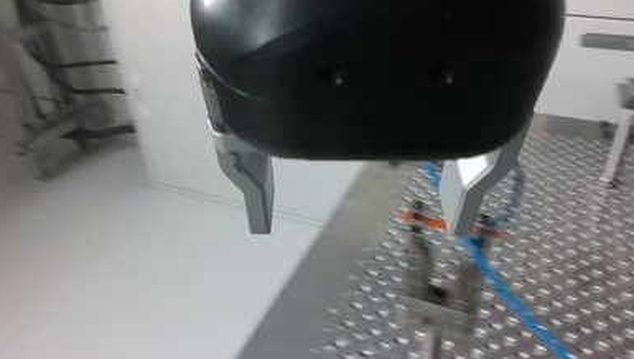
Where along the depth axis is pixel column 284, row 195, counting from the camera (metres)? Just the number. 1.607
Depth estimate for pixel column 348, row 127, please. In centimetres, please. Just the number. 8.7
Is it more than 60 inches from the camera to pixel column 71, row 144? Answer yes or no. yes
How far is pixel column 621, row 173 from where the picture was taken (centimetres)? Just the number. 54.6
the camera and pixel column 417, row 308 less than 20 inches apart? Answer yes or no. yes
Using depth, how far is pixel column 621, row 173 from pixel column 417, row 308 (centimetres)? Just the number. 43.2
